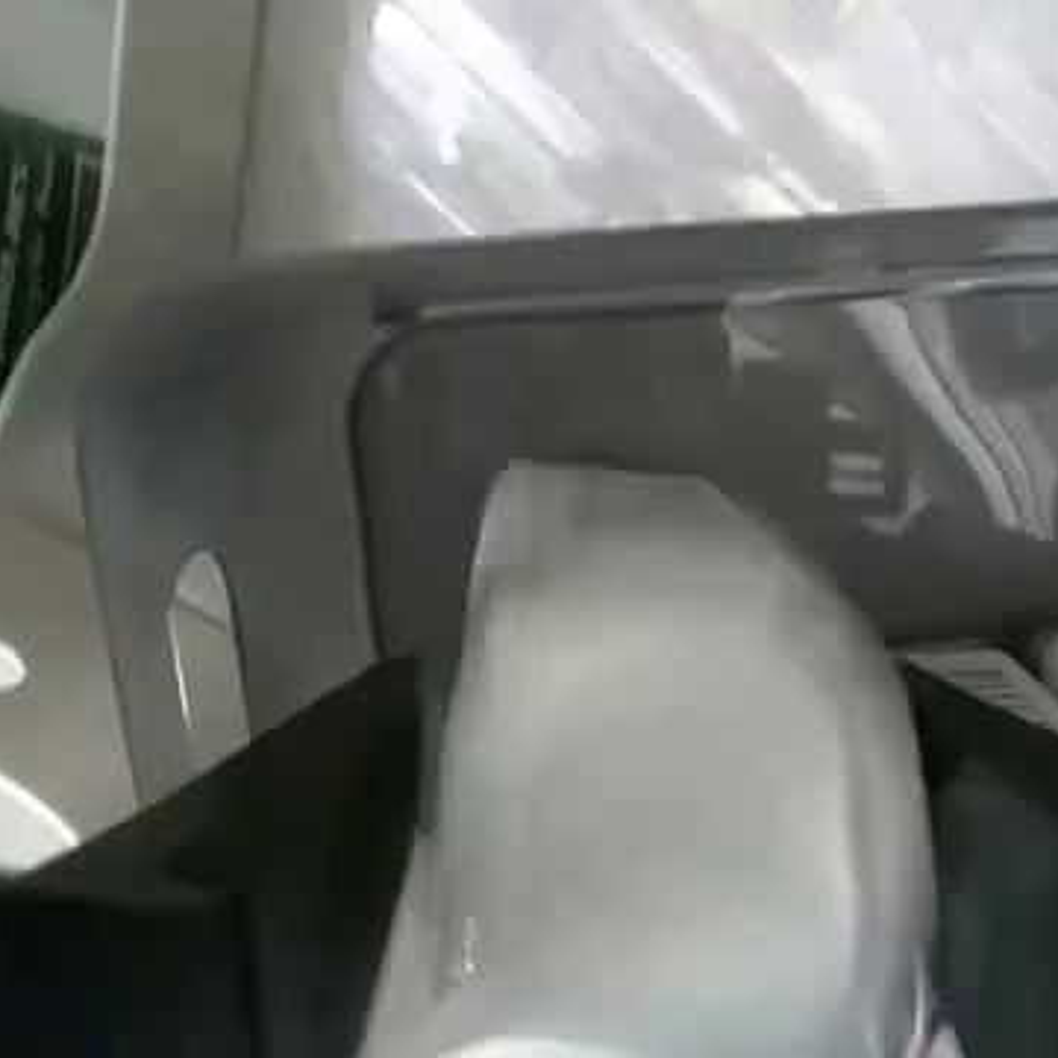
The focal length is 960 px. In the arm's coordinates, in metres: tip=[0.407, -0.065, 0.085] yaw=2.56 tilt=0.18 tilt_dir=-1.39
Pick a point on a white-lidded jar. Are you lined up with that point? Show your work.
White-lidded jar: pixel (677, 768)
Where the gripper would land: (649, 703)
Offset right in the image ≈ 0.003 m
Offset up in the image ≈ 0.007 m, after correcting for the viewing angle (in raw pixels, the point is below the landing spot)
Image right, in the arm's axes = (cos(yaw), sin(yaw)) = (cos(2.56), sin(2.56)) = (-0.836, 0.549)
Image up, in the arm's axes = (-sin(yaw), cos(yaw)) = (-0.549, -0.836)
Move = offset right × image right + offset up × image up = 0.003 × (-0.836, 0.549) + 0.007 × (-0.549, -0.836) = (-0.006, -0.004) m
Goal = tip + move = (0.407, -0.065) + (-0.006, -0.004) = (0.401, -0.069) m
Length of the move = √((-0.006)² + (-0.004)²) = 0.007 m
Lined up (within 0.02 m)? 0.007 < 0.02, so yes
